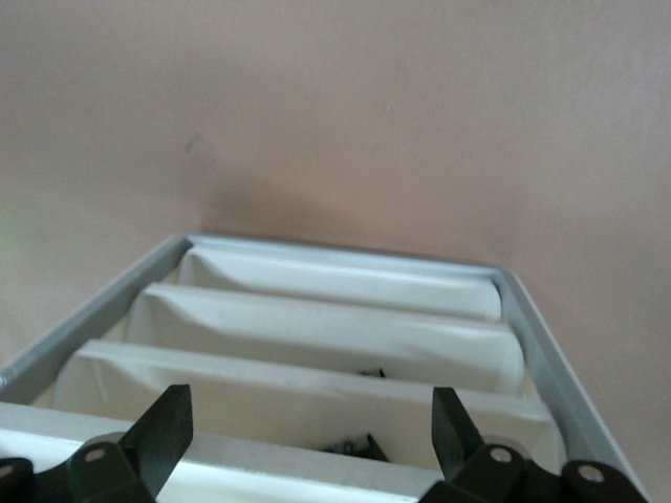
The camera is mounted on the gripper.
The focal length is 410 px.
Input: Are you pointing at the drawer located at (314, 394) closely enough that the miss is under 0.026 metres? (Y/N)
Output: Y.
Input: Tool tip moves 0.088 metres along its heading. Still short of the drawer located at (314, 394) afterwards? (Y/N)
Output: N.
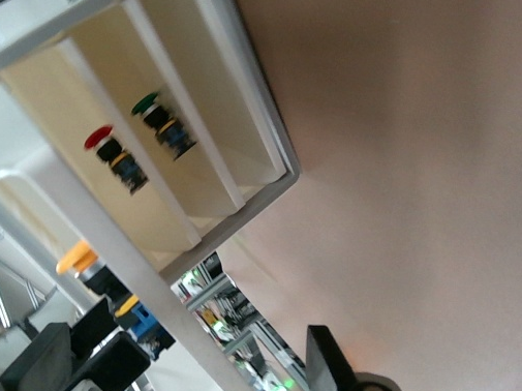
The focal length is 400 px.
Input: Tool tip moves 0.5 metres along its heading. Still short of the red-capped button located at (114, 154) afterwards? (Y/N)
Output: N.
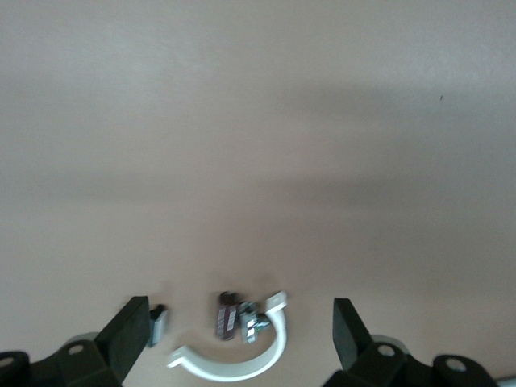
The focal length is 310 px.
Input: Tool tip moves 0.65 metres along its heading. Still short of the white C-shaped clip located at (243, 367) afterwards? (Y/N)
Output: N.
